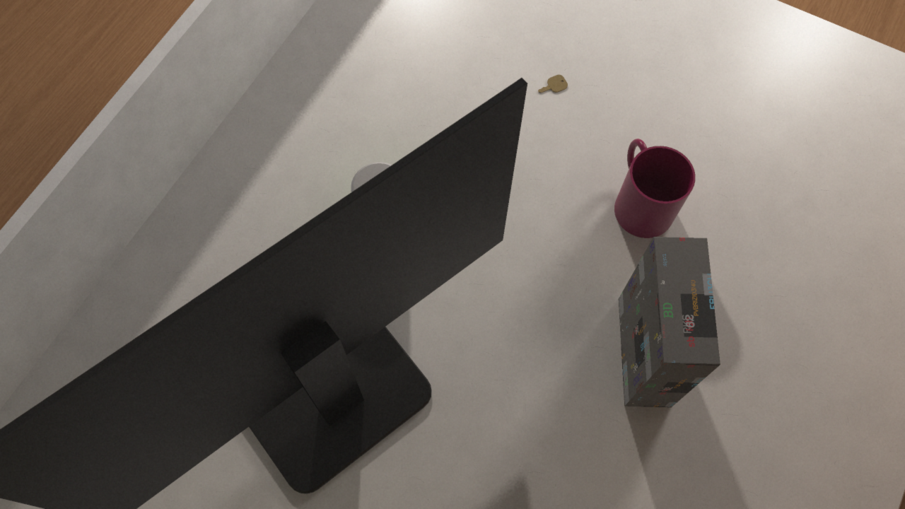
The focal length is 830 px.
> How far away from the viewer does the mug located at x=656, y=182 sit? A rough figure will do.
1200 mm
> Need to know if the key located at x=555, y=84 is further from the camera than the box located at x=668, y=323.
yes
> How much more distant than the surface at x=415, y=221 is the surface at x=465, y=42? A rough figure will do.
520 mm
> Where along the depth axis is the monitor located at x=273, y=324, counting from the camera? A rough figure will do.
764 mm
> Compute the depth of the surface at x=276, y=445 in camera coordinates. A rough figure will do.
1057 mm
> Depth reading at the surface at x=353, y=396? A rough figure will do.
1032 mm
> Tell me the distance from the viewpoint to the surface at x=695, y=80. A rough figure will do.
1292 mm
